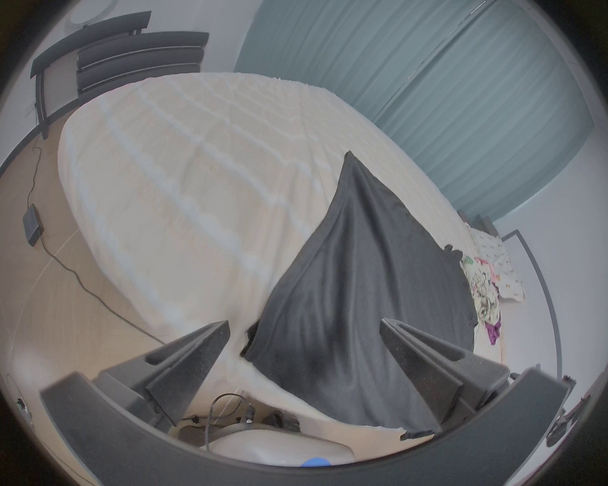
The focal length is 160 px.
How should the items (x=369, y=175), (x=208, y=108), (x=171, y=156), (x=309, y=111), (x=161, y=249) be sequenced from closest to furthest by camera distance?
1. (x=161, y=249)
2. (x=171, y=156)
3. (x=208, y=108)
4. (x=369, y=175)
5. (x=309, y=111)

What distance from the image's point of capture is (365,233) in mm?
224

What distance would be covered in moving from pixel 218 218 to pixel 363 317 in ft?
0.572

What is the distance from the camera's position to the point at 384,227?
0.261 m

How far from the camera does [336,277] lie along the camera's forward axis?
165 mm

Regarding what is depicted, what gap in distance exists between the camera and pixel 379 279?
0.638 feet

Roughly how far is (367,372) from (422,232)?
35.2cm

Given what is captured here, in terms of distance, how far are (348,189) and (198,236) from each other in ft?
0.765

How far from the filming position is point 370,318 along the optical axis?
161mm

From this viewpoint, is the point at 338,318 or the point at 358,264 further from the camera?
the point at 358,264

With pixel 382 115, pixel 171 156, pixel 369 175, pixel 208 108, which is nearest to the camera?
pixel 171 156

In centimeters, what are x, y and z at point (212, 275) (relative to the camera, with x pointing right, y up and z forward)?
(-7.2, -2.6, 11.9)

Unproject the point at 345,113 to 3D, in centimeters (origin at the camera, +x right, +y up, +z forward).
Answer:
(21.2, 64.3, 67.4)

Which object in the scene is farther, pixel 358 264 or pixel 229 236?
pixel 358 264

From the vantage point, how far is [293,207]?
188 millimetres

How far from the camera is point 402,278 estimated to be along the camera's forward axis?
22.1 centimetres

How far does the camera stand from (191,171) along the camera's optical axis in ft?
0.485

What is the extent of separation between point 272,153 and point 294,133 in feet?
0.320

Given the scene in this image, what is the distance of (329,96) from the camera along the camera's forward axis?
80.0 cm

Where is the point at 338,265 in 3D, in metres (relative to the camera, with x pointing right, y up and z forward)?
(0.037, -0.024, 0.172)

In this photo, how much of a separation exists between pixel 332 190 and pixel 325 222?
0.078m

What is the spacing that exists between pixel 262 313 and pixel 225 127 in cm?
26.3

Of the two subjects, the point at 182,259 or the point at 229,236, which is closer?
the point at 182,259
